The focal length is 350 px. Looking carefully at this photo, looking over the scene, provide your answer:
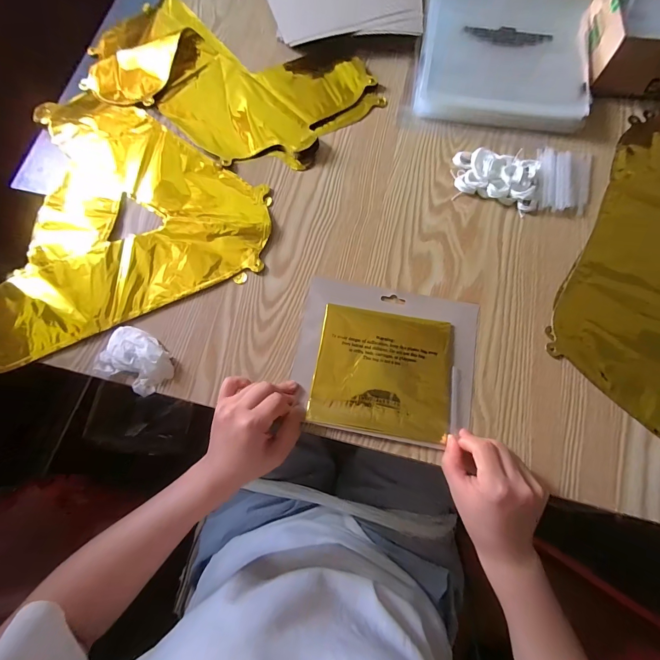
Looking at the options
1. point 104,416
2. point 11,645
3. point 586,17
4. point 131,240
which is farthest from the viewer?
point 104,416

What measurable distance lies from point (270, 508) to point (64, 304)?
0.371 metres

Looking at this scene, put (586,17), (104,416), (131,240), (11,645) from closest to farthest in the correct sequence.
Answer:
(11,645)
(131,240)
(586,17)
(104,416)

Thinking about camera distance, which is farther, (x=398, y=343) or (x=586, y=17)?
(x=586, y=17)

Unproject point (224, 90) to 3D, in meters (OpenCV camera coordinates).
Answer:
(-0.150, -0.342, 0.498)

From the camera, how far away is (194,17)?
0.536m

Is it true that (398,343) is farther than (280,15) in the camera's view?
No

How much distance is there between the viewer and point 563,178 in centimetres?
42.9

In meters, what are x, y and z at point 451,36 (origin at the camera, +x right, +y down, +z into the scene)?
(0.167, -0.402, 0.478)

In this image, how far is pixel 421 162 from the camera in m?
0.457

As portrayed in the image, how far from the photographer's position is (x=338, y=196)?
0.446 meters

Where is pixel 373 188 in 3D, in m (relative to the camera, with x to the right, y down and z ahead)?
(0.056, -0.181, 0.447)

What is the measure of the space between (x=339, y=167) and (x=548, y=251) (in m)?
0.278

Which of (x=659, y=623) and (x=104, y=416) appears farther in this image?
(x=104, y=416)

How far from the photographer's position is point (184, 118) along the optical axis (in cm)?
48.5

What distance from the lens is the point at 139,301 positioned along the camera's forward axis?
41.2cm

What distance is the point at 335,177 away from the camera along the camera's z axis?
45.4 cm

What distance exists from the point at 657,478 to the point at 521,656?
0.214m

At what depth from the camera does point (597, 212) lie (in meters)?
0.425

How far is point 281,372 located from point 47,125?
0.515 m

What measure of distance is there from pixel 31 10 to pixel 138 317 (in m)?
0.958

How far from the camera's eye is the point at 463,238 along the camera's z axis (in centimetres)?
42.3

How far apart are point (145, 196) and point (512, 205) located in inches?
18.38
